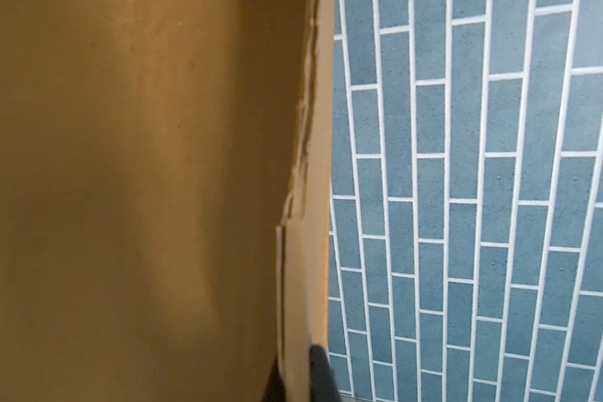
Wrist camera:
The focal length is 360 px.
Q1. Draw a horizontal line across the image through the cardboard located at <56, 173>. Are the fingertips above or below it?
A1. below

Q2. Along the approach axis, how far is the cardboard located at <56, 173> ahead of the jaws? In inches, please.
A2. about 2.8 inches

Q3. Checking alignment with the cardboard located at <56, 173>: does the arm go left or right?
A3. left

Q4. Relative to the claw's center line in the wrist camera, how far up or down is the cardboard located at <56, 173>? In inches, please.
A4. up 0.6 inches

